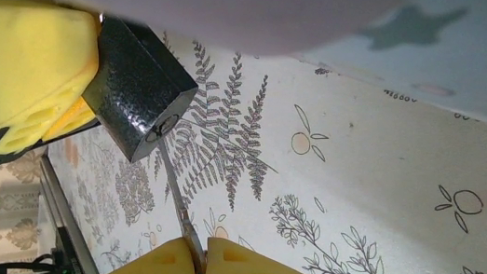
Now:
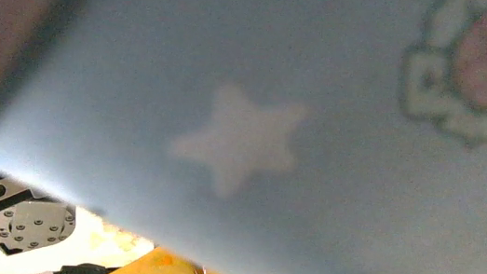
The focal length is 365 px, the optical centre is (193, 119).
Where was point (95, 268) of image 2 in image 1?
out of view
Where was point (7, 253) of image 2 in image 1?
out of view
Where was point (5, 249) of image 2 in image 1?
out of view
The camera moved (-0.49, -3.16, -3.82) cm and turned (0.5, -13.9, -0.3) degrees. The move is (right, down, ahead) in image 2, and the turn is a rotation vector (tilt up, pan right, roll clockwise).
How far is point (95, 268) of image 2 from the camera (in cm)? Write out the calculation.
Match in image 1: out of view, so can't triangulate
Depth by eye ≈ 46.2 cm
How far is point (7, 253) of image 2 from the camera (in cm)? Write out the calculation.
Match in image 1: out of view, so can't triangulate
Depth by eye ≈ 27.7 cm
